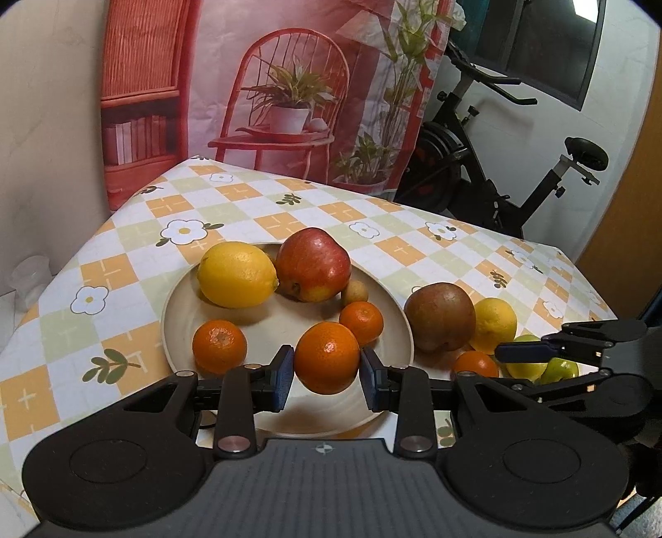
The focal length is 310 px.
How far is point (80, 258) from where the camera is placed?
252 mm

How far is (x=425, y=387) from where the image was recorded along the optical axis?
0.090 meters

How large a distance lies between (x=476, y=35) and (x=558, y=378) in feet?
6.615

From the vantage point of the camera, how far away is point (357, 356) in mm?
142

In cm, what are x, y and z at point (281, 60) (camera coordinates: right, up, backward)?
(-11.6, 58.5, -66.6)

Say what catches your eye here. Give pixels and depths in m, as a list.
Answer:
- brownish apple (440,315): 0.235 m
- small mandarin (361,317): 0.239 m
- beige plate (182,306): 0.222 m
- red apple (313,263): 0.244 m
- small tan fruit (355,291): 0.268 m
- lemon (237,273): 0.220 m

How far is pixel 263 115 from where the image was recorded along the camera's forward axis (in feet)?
2.482

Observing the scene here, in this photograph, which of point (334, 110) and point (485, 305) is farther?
point (334, 110)

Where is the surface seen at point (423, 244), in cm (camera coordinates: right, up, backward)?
(14.1, 5.1, -42.7)

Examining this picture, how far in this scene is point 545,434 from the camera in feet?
0.173

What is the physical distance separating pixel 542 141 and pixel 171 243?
63.13 inches

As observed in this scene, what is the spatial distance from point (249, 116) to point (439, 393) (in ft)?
2.727

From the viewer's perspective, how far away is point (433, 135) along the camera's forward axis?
1275 mm

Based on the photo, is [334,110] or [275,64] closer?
[275,64]

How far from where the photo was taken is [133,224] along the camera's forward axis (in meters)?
0.315

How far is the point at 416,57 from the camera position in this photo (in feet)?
3.107

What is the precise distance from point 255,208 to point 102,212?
790mm

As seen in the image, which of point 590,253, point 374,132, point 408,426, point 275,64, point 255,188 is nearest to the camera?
point 408,426
